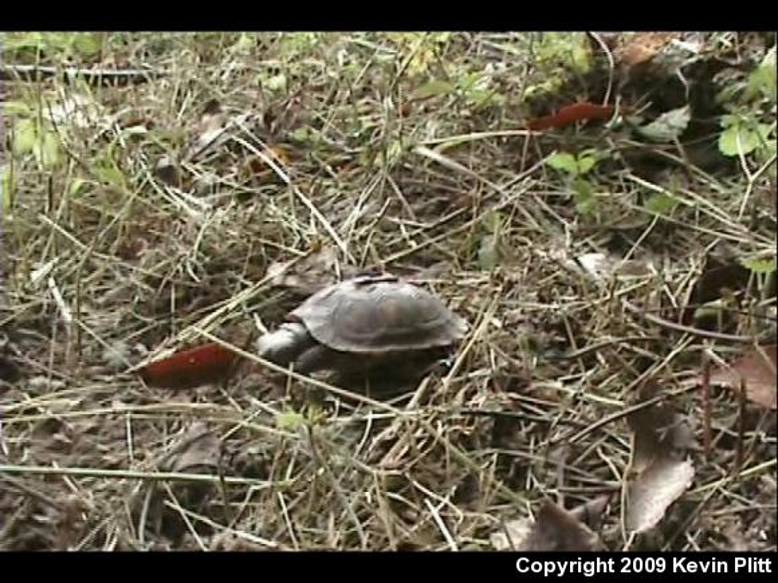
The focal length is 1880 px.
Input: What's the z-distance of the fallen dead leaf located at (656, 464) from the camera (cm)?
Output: 119.2
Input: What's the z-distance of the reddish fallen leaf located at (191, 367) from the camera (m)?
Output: 1.348
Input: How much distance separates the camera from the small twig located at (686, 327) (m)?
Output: 1.283
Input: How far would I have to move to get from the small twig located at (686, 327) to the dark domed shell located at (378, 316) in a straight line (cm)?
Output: 21.9
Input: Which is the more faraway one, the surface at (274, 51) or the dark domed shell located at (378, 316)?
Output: surface at (274, 51)
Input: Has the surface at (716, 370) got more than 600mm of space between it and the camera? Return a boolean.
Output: true
